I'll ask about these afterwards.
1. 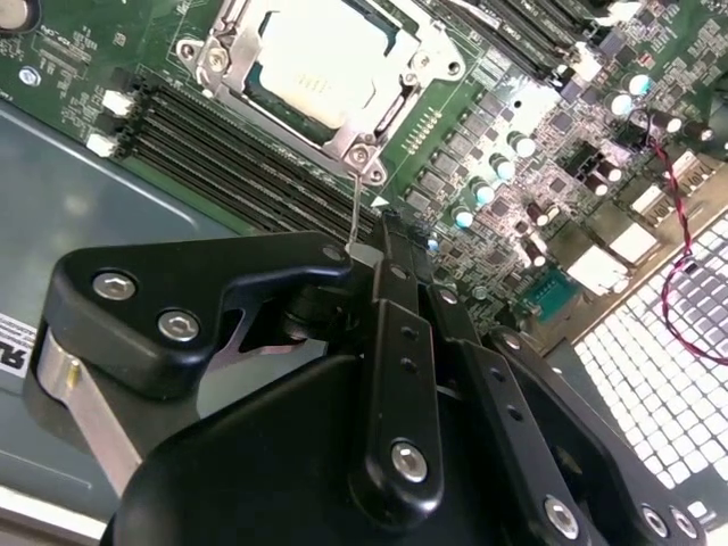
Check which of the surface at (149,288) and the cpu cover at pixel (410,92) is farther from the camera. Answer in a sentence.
Between the surface at (149,288) and the cpu cover at pixel (410,92), the more distant from the lens is the cpu cover at pixel (410,92).
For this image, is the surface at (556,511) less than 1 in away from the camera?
nope
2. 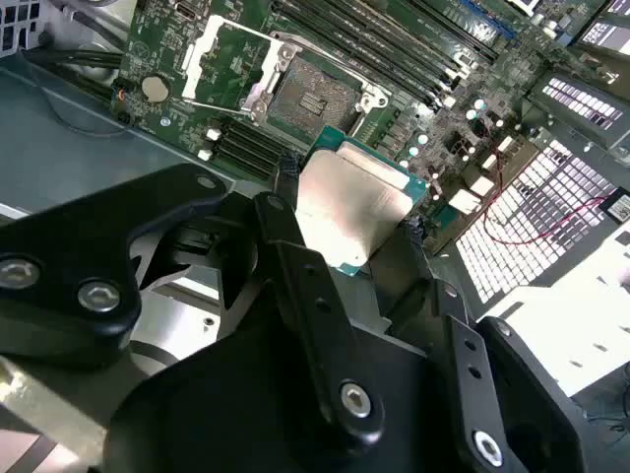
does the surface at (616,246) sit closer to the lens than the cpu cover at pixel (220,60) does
yep
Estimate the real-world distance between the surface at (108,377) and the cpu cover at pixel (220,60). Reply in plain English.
Straight-line distance, the surface at (108,377) to the cpu cover at pixel (220,60): 11.1 in.
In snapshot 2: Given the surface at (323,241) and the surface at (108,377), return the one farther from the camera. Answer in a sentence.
Out of the surface at (323,241) and the surface at (108,377), the one further from the camera is the surface at (323,241).
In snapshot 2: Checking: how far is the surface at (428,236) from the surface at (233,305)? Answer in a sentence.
The segment joining the surface at (428,236) and the surface at (233,305) has a length of 11.3 in.
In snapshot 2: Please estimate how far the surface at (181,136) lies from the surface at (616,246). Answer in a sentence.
Taking depth into account, the surface at (181,136) and the surface at (616,246) are 12.3 in apart.
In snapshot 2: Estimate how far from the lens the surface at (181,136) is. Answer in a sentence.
Looking through the camera, the surface at (181,136) is about 13.0 in away.
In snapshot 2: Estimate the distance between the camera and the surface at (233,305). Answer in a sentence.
The estimated depth of the surface at (233,305) from the camera is 3.9 in.
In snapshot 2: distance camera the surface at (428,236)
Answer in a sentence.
The depth of the surface at (428,236) is 14.1 in.
